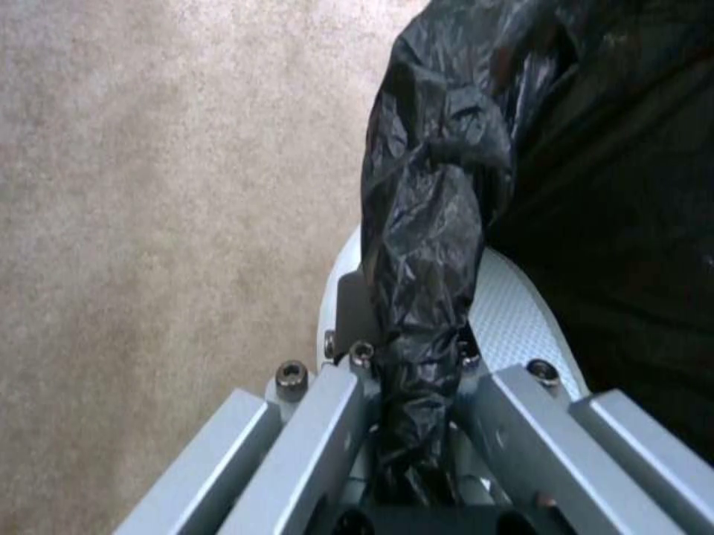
**Tell me how far into the scene the point at (79, 455) sits, measured from the camera. Reply in plain English.**
Roughly 38.4 cm from the viewpoint.

**Which sits in front relative to the camera, the point at (195, 349) or the point at (146, 42)? Reply in plain English.**
The point at (195, 349) is nearer the lens.

**At what distance from the camera does the point at (143, 171) appear? Reply in plain English.**
Around 49.3 cm.

**The point at (189, 218) is less than 110 cm from camera, true?**
Yep.

**How far apart are the point at (195, 349) and the point at (79, 455) in real space, point to point? Reply in plain English.**
Approximately 13.9 cm.

**At what distance from the camera does the point at (28, 177) appear? Reply in plain English.**
About 45.1 cm.

**How far back from the lens is the point at (235, 167)? Reply in plain English.**
The point at (235, 167) sits about 53.3 cm away.

